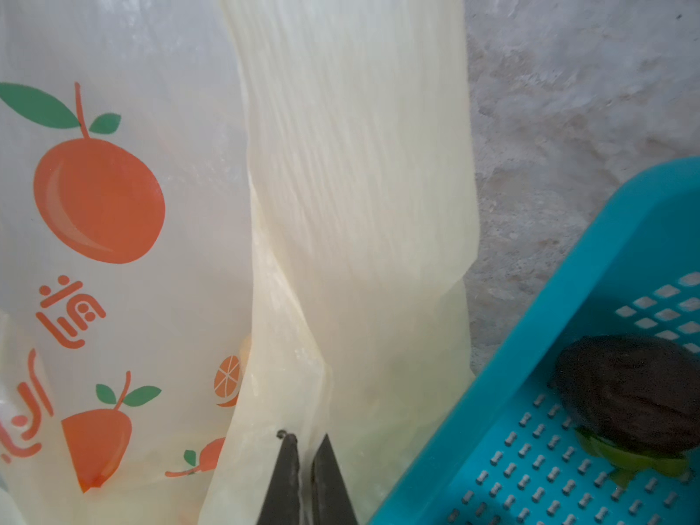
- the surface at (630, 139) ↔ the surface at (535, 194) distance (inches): 3
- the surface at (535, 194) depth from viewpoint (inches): 10
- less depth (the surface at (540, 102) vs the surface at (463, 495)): surface at (463, 495)
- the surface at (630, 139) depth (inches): 9
